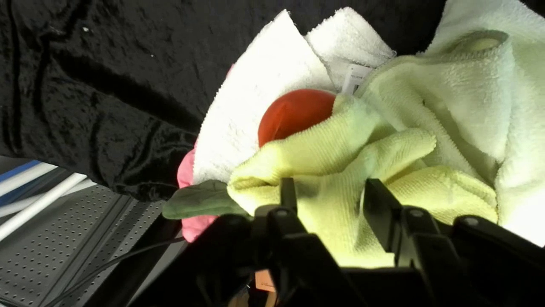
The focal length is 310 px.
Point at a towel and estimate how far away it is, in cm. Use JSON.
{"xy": [286, 63], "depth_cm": 25.7}
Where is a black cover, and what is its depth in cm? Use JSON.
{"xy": [116, 64], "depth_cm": 33.3}
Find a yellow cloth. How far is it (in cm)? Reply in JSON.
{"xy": [351, 149], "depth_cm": 18.1}
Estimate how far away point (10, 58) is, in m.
0.36
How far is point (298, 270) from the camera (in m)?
0.09
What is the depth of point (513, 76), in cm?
18.3
